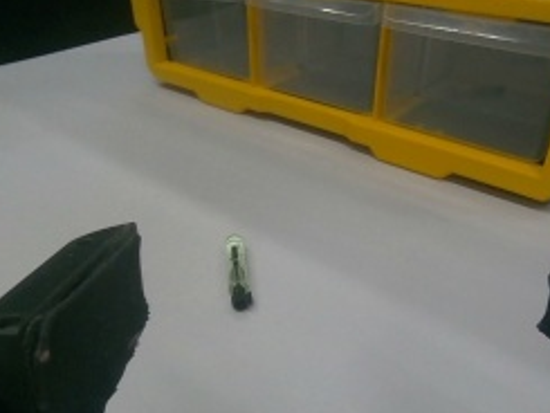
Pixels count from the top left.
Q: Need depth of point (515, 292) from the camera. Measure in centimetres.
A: 23.7 cm
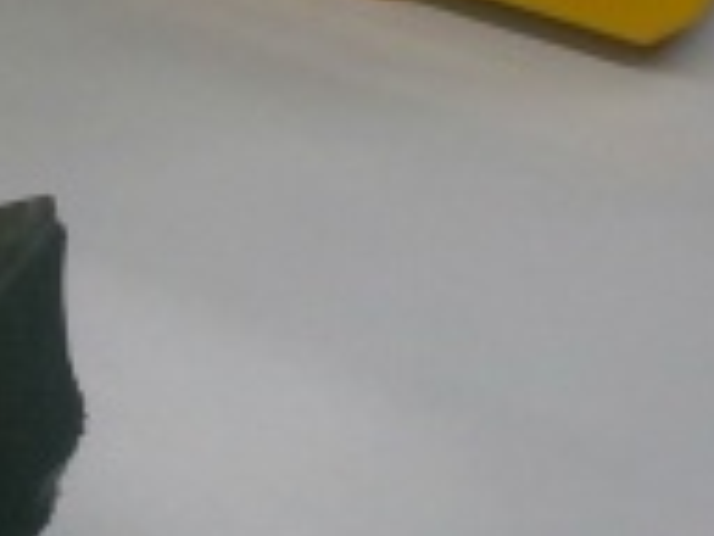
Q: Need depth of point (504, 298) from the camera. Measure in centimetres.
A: 22.7 cm
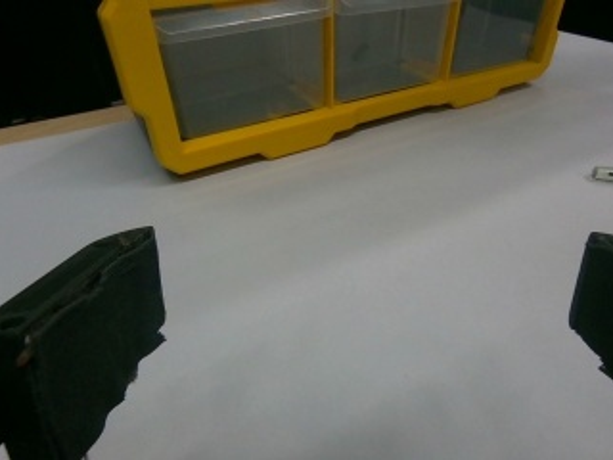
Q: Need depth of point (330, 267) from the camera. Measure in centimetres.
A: 22.6 cm
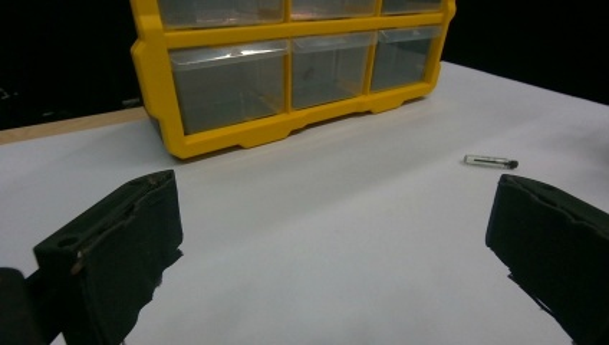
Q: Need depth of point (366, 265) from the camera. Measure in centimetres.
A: 21.6 cm
